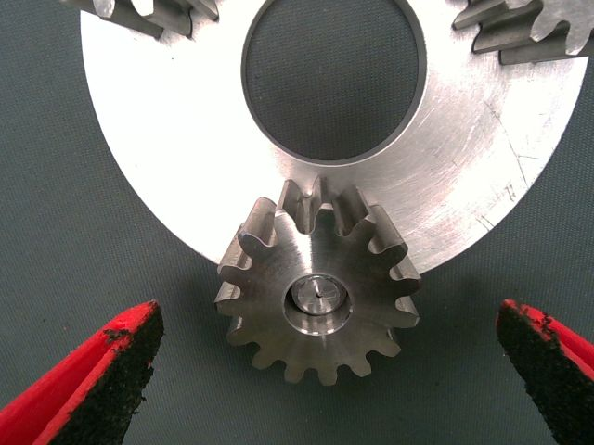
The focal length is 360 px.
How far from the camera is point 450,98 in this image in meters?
0.098

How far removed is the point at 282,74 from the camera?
0.331ft

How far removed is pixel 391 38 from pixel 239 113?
0.047 meters

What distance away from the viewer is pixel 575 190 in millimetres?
113

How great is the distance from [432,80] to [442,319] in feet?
0.272

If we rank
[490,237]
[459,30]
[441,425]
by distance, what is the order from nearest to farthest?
[459,30]
[490,237]
[441,425]

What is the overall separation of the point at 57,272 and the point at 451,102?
0.140 m

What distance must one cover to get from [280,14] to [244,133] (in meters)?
0.033

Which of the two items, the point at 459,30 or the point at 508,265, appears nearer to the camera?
the point at 459,30

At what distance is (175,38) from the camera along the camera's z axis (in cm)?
9.2

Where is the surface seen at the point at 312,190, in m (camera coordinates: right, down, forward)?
(0.003, -0.008, 0.105)

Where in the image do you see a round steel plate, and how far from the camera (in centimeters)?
(464, 139), 10.1 centimeters

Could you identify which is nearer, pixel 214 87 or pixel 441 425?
pixel 214 87

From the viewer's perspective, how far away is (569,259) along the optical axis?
121 millimetres

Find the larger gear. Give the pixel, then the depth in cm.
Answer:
(319,295), 9.1 cm

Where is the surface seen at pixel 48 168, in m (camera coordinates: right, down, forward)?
(-0.081, -0.016, 0.112)

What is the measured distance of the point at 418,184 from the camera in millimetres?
106

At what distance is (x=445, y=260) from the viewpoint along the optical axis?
0.114 metres

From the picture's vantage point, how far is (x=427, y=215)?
4.30 inches
